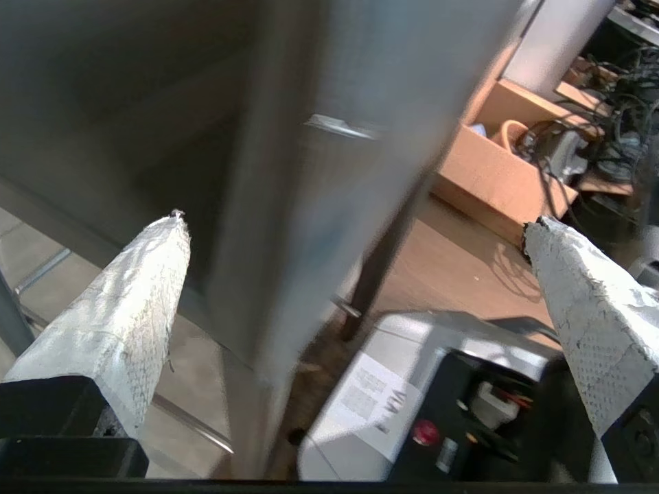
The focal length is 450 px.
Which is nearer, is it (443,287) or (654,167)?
(654,167)

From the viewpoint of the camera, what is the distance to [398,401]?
1.803 feet

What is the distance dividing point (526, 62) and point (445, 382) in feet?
3.08

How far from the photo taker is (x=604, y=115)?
109.2cm

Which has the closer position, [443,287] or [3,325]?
[3,325]

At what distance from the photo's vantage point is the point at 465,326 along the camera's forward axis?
65.7cm

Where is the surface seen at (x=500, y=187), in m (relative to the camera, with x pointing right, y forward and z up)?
(0.381, 1.001, 0.132)

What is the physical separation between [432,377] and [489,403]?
0.11 meters

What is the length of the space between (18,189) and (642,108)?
1.30 metres

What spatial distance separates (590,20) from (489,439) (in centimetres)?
100.1

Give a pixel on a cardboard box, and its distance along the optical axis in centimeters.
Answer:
(498, 171), 100.6 centimeters

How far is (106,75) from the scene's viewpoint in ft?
1.05

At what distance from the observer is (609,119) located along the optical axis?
3.507ft

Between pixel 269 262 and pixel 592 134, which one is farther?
pixel 592 134

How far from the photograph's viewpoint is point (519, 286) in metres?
1.11

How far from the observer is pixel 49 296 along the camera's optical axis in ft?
2.62

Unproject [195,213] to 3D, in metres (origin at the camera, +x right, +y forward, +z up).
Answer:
(-0.078, 0.259, 0.020)

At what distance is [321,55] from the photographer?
11.2 cm
